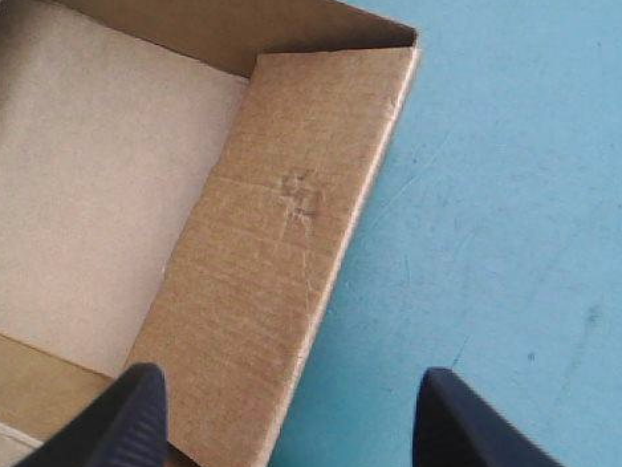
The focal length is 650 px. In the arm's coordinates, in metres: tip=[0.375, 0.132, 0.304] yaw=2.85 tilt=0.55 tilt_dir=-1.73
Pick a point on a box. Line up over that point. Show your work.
Box: at (143, 194)
Going straight down, the gripper lands at: (315, 379)
Offset right in the picture ≈ -0.094 m
Offset up in the picture ≈ 0.097 m
Picture right, in the arm's axes = (cos(yaw), sin(yaw)) = (cos(2.85), sin(2.85)) = (-0.958, 0.287)
Picture up, in the arm's axes = (-sin(yaw), cos(yaw)) = (-0.287, -0.958)
Move = offset right * picture right + offset up * picture up = -0.094 * (-0.958, 0.287) + 0.097 * (-0.287, -0.958) = (0.062, -0.120) m
New position = tip + move = (0.375, 0.132) + (0.062, -0.120) = (0.437, 0.012) m
Distance to move = sqrt(0.062^2 + (-0.120)^2) = 0.135 m
Lined up to begin with (within 0.02 m)? 0.135 >= 0.02, so no
